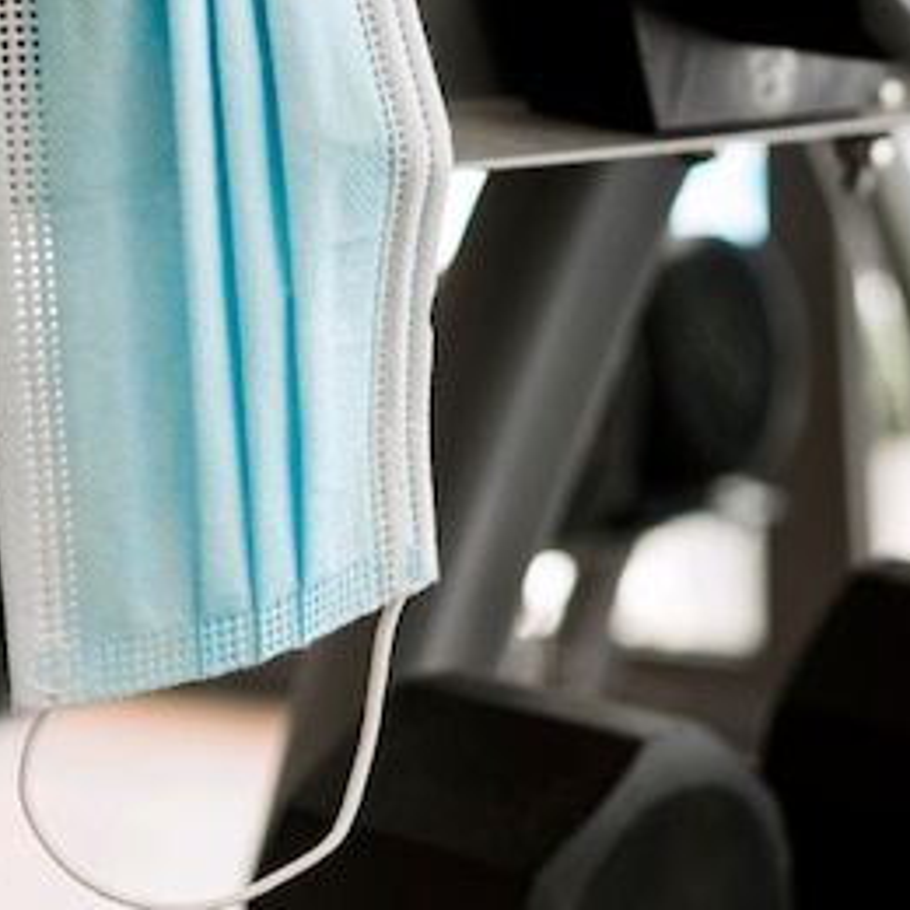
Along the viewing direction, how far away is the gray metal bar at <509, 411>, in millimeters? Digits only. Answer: 1122
